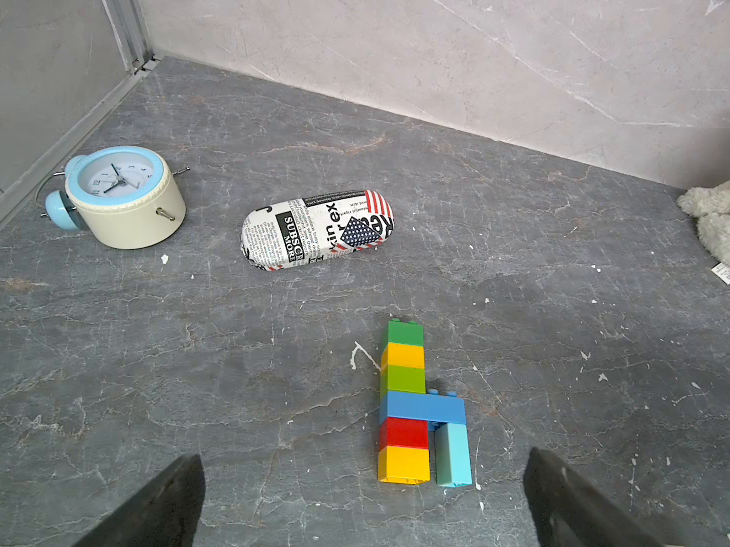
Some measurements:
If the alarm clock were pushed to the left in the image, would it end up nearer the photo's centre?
No.
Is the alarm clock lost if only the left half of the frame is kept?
No.
